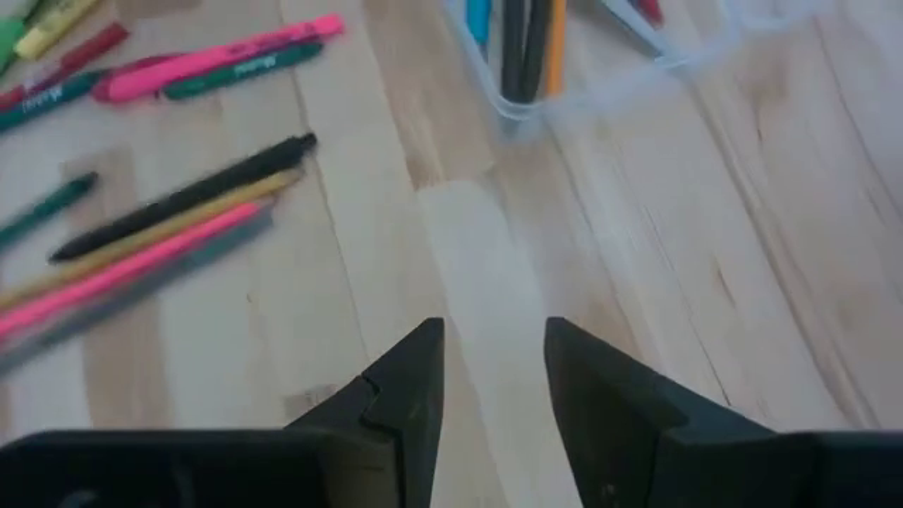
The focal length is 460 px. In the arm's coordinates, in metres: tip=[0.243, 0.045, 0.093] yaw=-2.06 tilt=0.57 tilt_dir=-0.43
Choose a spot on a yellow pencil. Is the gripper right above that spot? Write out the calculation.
Yellow pencil: at (105, 256)
Where the gripper would land: (484, 348)
Offset right in the image ≈ -0.189 m
Offset up in the image ≈ 0.043 m
Image right, in the arm's axes = (cos(yaw), sin(yaw)) = (cos(-2.06), sin(-2.06)) = (-0.470, -0.883)
Image up, in the arm's axes = (-sin(yaw), cos(yaw)) = (0.883, -0.470)
Move = offset right × image right + offset up × image up = -0.189 × (-0.470, -0.883) + 0.043 × (0.883, -0.470) = (0.127, 0.147) m
Goal = tip + move = (0.243, 0.045) + (0.127, 0.147) = (0.370, 0.192) m
Distance to move = √(0.127² + 0.147²) = 0.194 m
Lined up (within 0.02 m)? 0.194 ≥ 0.02, so no
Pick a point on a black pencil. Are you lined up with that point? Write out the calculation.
Black pencil: at (280, 157)
Where the gripper would land: (484, 348)
Offset right in the image ≈ -0.104 m
Offset up in the image ≈ 0.095 m
Image right, in the arm's axes = (cos(yaw), sin(yaw)) = (cos(-2.06), sin(-2.06)) = (-0.470, -0.883)
Image up, in the arm's axes = (-sin(yaw), cos(yaw)) = (0.883, -0.470)
Move = offset right × image right + offset up × image up = -0.104 × (-0.470, -0.883) + 0.095 × (0.883, -0.470) = (0.133, 0.047) m
Goal = tip + move = (0.243, 0.045) + (0.133, 0.047) = (0.376, 0.092) m
Distance to move = √(0.133² + 0.047²) = 0.141 m
Lined up (within 0.02 m)? 0.141 ≥ 0.02, so no
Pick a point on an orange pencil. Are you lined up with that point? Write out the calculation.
Orange pencil: at (553, 61)
Where the gripper would land: (484, 348)
Offset right in the image ≈ 0.037 m
Offset up in the image ≈ 0.148 m
Image right, in the arm's axes = (cos(yaw), sin(yaw)) = (cos(-2.06), sin(-2.06)) = (-0.470, -0.883)
Image up, in the arm's axes = (-sin(yaw), cos(yaw)) = (0.883, -0.470)
Move = offset right × image right + offset up × image up = 0.037 × (-0.470, -0.883) + 0.148 × (0.883, -0.470) = (0.113, -0.102) m
Goal = tip + move = (0.243, 0.045) + (0.113, -0.102) = (0.356, -0.057) m
Distance to move = √(0.113² + (-0.102)²) = 0.152 m
Lined up (within 0.02 m)? 0.152 ≥ 0.02, so no
